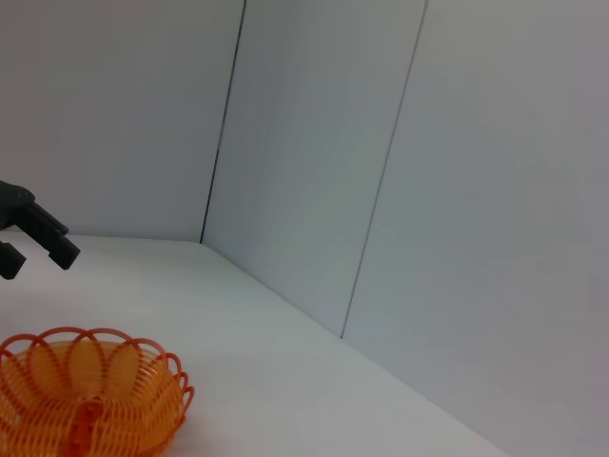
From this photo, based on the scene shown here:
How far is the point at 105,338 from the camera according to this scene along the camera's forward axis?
54.5cm

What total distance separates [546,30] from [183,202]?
2.005 feet

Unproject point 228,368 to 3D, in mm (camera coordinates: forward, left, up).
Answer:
(541, 76, -130)

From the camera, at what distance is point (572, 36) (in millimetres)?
456

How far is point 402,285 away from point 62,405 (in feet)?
1.11

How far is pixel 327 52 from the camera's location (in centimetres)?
70.4

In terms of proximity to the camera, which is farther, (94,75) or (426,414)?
(94,75)

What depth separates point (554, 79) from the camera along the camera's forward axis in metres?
0.47

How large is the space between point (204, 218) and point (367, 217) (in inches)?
15.46

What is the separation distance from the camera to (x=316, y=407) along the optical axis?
507mm

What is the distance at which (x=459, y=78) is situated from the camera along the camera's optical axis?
1.783ft

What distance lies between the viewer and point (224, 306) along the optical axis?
27.52 inches

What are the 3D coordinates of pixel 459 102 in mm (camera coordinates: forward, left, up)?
(543, -139, 120)

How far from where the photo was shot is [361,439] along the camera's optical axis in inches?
18.61

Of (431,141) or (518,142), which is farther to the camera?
(431,141)

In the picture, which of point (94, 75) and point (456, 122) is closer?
point (456, 122)

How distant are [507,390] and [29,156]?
0.66 metres
